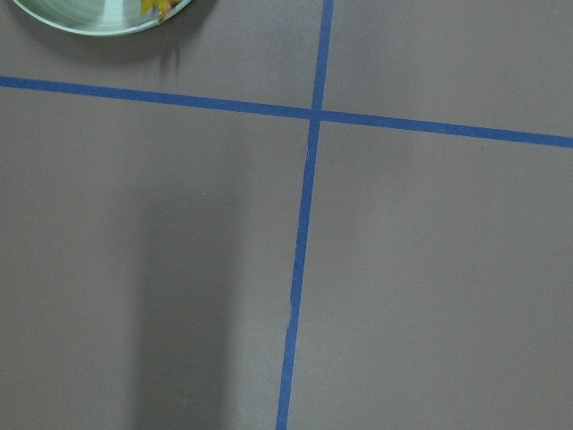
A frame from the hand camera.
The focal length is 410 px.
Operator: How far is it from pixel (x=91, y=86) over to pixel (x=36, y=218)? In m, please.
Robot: 0.138
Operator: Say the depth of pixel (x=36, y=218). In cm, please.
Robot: 39.8
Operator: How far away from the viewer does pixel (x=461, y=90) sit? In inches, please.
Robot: 16.1
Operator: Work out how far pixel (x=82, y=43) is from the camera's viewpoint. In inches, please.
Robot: 15.9
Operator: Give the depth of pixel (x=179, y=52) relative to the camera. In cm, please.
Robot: 40.5
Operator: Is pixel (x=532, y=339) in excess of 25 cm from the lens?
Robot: Yes
